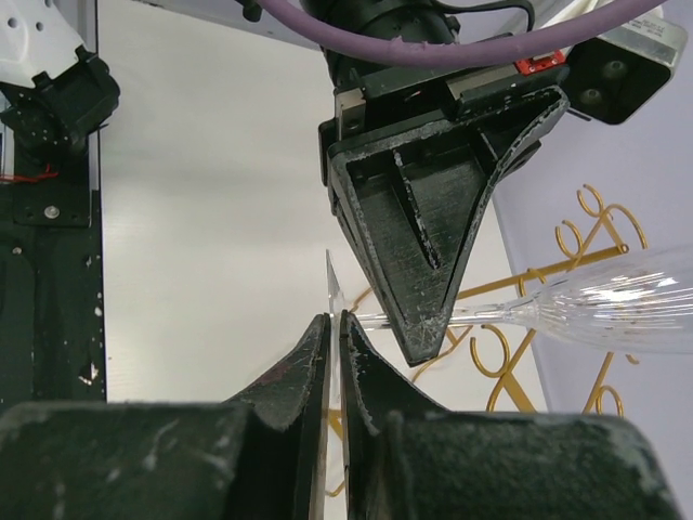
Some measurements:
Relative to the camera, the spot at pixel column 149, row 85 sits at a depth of 22 in.
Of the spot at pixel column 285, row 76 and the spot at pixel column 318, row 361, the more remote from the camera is the spot at pixel column 285, row 76.
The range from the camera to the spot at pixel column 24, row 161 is 18 in.
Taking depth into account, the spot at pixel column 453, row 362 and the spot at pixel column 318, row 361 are 25 in apart.
